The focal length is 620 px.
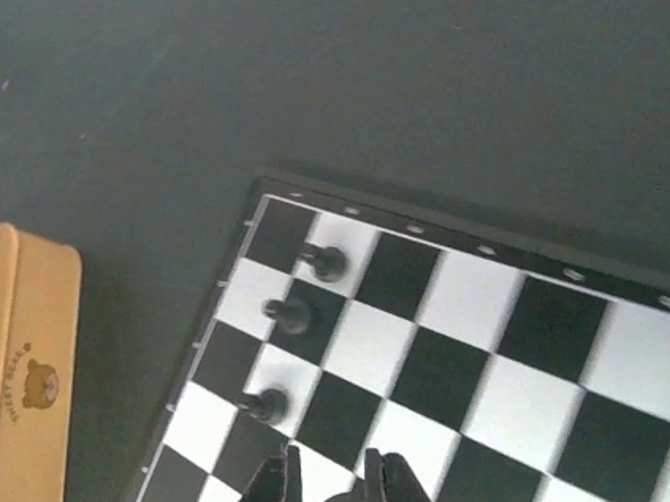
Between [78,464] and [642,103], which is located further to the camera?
[78,464]

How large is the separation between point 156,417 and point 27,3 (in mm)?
373

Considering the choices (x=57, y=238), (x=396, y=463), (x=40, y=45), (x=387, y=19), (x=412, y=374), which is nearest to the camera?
(x=396, y=463)

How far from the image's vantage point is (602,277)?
0.218 meters

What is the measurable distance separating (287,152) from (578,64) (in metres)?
0.141

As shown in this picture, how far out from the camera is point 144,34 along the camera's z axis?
40.6cm

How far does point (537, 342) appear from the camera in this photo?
22.0cm

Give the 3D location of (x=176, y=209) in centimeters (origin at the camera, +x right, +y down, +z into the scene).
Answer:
(-8.9, -2.3, 34.5)

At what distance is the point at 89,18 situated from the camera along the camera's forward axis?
1.453 ft

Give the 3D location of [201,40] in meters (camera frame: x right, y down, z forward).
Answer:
(-0.081, -0.127, 0.377)

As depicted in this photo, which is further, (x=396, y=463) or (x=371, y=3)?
(x=371, y=3)

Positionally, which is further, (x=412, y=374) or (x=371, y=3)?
(x=371, y=3)

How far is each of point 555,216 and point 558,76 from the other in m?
0.062

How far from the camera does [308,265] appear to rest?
0.900 feet

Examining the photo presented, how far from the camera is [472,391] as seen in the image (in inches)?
8.89

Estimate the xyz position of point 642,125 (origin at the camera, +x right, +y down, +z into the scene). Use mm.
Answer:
(117, -48, 242)

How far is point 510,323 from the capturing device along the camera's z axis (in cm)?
22.7

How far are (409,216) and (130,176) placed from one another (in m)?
0.193

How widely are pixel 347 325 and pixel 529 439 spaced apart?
3.28 inches

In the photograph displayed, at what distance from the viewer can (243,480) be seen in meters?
0.258

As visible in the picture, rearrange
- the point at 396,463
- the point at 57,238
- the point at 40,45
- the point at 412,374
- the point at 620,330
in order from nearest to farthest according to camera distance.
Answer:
the point at 396,463, the point at 620,330, the point at 412,374, the point at 57,238, the point at 40,45

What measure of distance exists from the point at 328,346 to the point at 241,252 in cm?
6.7

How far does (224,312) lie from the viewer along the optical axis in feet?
0.948
